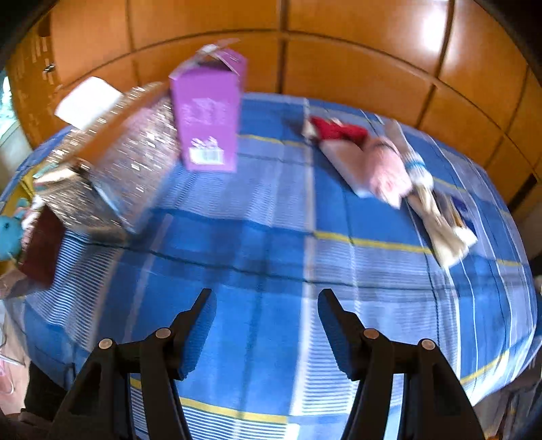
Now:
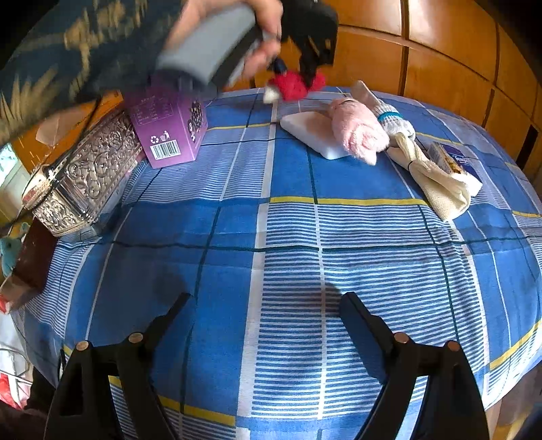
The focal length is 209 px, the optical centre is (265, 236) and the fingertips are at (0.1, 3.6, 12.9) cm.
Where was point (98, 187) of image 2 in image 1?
[135, 188]
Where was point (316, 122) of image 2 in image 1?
[350, 153]
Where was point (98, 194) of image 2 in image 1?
[134, 196]
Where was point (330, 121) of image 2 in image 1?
[364, 157]
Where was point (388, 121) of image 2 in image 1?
[415, 170]
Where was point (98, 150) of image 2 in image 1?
[139, 146]
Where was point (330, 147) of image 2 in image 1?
[361, 184]
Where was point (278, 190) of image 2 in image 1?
[320, 225]
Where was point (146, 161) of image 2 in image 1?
[180, 161]
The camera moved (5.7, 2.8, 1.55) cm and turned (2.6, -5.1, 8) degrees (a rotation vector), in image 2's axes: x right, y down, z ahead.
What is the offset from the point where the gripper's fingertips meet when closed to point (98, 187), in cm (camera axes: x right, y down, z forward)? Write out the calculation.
Match in image 1: (135, 188)
Lens distortion: too large to triangulate
Estimated depth ≈ 14.3 cm
Right of the camera ≈ -15.5 cm
Down from the camera ≈ -4.6 cm
From the fingertips = (right, down, depth) - fingertips = (-15.5, -4.6, 14.3) - (0.1, 3.6, 12.9) = (-15.6, -8.2, 1.4) cm
Would closing now pinch that exact spot? no
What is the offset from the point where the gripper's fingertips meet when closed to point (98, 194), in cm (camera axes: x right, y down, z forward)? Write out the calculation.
Match in image 1: (134, 196)
Lens distortion: too large to triangulate
Estimated depth ≈ 14.3 cm
Right of the camera ≈ -15.4 cm
Down from the camera ≈ -3.8 cm
From the fingertips = (right, down, depth) - fingertips = (-15.4, -3.8, 14.3) - (0.1, 3.6, 12.9) = (-15.5, -7.4, 1.4) cm
Would closing now pinch that exact spot? no
